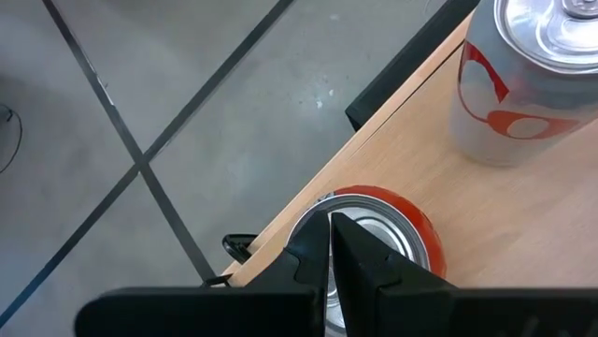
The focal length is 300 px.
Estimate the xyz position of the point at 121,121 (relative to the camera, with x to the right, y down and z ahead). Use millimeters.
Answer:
(-1083, -301, 1811)

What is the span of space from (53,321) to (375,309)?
2.41 meters

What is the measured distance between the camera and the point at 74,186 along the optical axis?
6.184 feet

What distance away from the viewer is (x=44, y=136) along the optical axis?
2.09 meters

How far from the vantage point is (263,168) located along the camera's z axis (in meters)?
1.40

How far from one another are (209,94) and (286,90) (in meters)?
0.45

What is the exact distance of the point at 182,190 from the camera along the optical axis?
1.56m

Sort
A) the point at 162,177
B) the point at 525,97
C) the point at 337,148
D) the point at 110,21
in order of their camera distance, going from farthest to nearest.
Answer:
1. the point at 110,21
2. the point at 162,177
3. the point at 337,148
4. the point at 525,97

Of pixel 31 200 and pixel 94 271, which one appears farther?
pixel 31 200

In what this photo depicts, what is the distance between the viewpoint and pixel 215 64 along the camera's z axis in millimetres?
1610

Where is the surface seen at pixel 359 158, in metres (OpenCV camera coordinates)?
(0.045, -0.010, 0.240)

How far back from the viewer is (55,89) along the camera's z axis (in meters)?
2.13

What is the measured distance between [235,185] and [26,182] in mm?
1725

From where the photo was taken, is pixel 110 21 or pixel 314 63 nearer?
pixel 314 63

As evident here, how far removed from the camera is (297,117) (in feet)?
4.52

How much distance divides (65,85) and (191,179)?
136.5 cm

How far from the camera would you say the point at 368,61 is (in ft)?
4.25

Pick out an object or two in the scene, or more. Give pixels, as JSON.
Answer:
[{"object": "red can", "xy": [397, 220]}]
